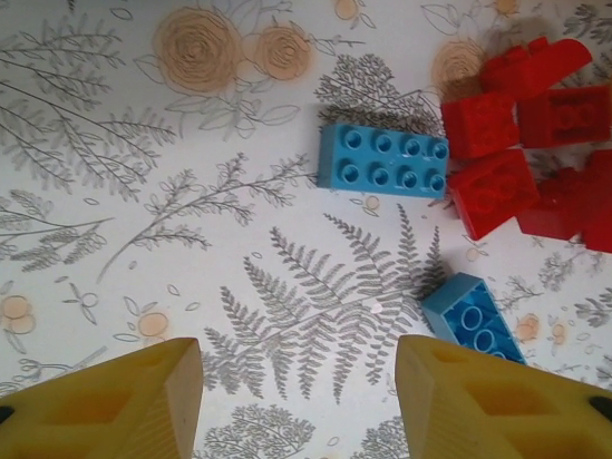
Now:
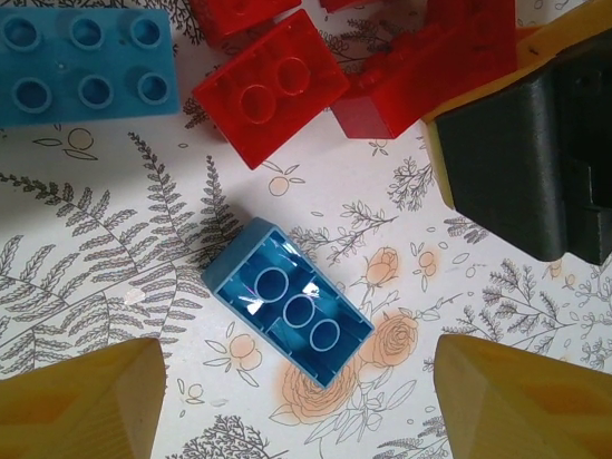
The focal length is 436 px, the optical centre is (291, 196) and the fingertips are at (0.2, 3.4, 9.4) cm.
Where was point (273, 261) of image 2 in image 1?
[475, 303]
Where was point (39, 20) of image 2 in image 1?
[393, 138]
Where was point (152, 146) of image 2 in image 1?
[408, 214]
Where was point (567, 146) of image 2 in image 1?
out of view
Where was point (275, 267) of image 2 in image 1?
[476, 307]
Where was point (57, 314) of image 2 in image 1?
[334, 309]
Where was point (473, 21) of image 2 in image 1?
out of view
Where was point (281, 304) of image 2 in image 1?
[474, 333]
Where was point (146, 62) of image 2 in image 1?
[436, 168]
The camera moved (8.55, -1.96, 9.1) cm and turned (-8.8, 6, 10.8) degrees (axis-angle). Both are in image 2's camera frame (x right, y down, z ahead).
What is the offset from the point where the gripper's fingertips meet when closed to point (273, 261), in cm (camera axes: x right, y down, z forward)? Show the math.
Same point in image 1: (475, 303)
Lens distortion: small
Without the rotation = (475, 303) rotated by (8.8, -6, -10.8) degrees = (430, 202)
Parallax in x = 430 - 273 = 157 px
Pixels from centre = 430 - 291 = 139 px
Depth = (focal length · move right - pixels from centre · move ahead) / parallax = (436 · 8.55 - 139 · 9.1) / 157 = (3727.8 - 1264.9) / 157 = 2462.9 / 157 = 15.7 cm
Right of the camera = (x - centre x) · depth / focal length = (273 - 291) · 15.7 / 436 = -0.6 cm
Down from the camera = (y - centre y) · depth / focal length = (261 - 196) · 15.7 / 436 = 2.3 cm
From the fingertips = (right, down, depth) - fingertips = (-0.6, 2.3, 15.7) - (0.2, 3.4, 9.4) = (-0.8, -1.1, 6.3) cm
Between the fingers? no
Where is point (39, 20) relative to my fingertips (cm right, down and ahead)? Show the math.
Same point in image 1: (393, 138)
Lens distortion: small
Without the rotation = (393, 138) rotated by (8.8, -6, -10.8) degrees = (330, 55)
Parallax in x = 330 - 39 = 291 px
Pixels from centre = 330 - 291 = 39 px
Depth = (focal length · move right - pixels from centre · move ahead) / parallax = (436 · 8.55 - 39 · 9.1) / 291 = (3727.8 - 354.9) / 291 = 3372.9 / 291 = 11.6 cm
Right of the camera ≈ -6.8 cm
Down from the camera ≈ -4.8 cm
From the fingertips = (right, down, depth) - fingertips = (-6.8, -4.8, 11.6) - (0.2, 3.4, 9.4) = (-7.0, -8.2, 2.2) cm
Between the fingers? no
